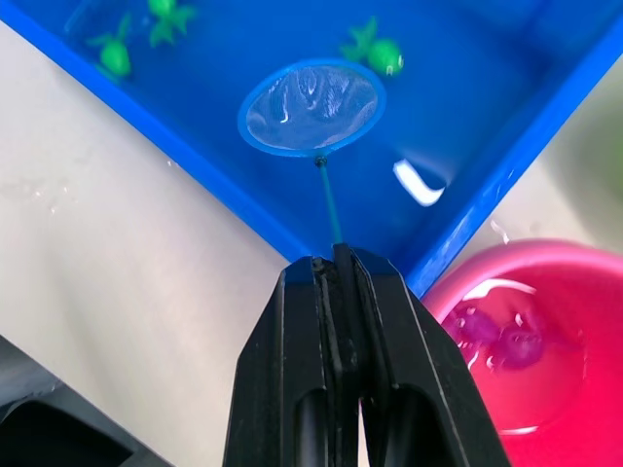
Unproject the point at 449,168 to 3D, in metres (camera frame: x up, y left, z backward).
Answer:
(0.033, -0.074, -0.205)

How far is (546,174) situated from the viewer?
21.0cm

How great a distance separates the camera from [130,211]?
0.779 ft

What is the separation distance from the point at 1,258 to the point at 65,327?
6.8 cm

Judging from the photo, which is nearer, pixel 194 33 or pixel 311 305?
pixel 311 305

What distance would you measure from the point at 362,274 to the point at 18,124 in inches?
11.34

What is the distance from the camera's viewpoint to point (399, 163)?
0.21 metres

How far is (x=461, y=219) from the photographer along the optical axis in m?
0.15

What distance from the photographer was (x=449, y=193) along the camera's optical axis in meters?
0.20

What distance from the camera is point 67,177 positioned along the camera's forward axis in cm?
24.8

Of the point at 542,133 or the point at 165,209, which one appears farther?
the point at 165,209

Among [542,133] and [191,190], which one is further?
[191,190]

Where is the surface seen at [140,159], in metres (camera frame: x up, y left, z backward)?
(0.045, 0.107, -0.237)

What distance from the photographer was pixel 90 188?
0.801 ft

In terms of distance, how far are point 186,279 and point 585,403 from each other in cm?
22.0

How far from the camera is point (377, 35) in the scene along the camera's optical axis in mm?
218

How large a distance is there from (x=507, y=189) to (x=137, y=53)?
0.24 metres

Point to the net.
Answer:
(311, 108)
